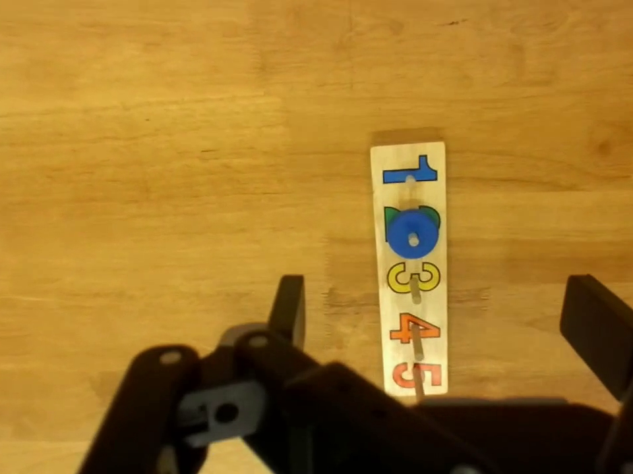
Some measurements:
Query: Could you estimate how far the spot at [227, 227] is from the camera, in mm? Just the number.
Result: 389
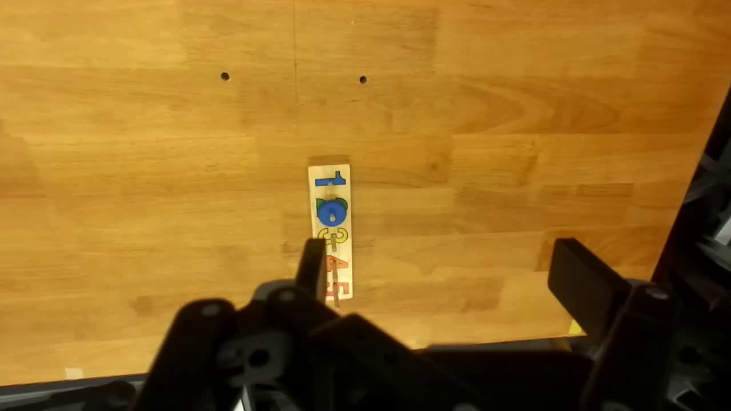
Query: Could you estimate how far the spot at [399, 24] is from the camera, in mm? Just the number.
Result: 484
